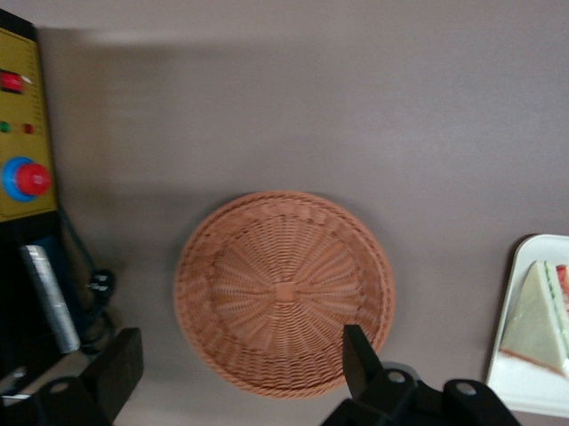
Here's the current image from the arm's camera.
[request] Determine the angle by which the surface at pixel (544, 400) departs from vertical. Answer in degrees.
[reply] 90°.
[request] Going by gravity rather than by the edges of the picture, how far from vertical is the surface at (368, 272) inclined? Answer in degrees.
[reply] 33°.
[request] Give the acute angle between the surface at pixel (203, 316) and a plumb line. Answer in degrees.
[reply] 31°.
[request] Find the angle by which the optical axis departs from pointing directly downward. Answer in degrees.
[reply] 11°.
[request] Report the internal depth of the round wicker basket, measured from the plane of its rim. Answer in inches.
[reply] 1.8 inches.
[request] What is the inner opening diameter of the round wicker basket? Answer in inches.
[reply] 10.7 inches.
